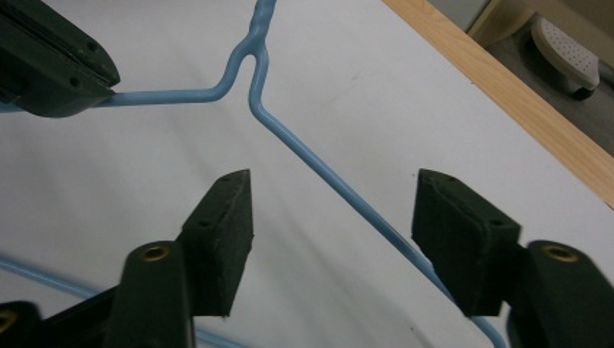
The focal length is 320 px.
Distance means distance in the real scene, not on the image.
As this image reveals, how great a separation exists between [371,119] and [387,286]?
11.1 cm

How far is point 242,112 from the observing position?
0.20 m

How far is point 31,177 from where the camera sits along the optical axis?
0.15 metres

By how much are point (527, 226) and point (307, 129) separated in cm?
15.4

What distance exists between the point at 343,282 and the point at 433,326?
0.05m

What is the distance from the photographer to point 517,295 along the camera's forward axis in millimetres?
67

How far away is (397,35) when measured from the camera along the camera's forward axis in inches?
10.98

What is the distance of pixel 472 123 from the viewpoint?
24.0cm

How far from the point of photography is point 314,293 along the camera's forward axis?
151 mm

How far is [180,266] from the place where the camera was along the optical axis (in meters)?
0.06

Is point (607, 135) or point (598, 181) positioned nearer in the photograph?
point (598, 181)

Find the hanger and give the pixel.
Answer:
(319, 167)

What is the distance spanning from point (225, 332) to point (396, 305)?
0.08 metres

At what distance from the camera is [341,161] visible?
19.5 cm

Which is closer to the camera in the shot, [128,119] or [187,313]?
[187,313]

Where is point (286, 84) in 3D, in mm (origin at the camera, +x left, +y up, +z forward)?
(14, 62, 219)

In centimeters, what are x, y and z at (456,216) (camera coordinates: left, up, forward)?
(-3.7, -1.1, 7.8)

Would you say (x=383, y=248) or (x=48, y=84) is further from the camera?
(x=383, y=248)
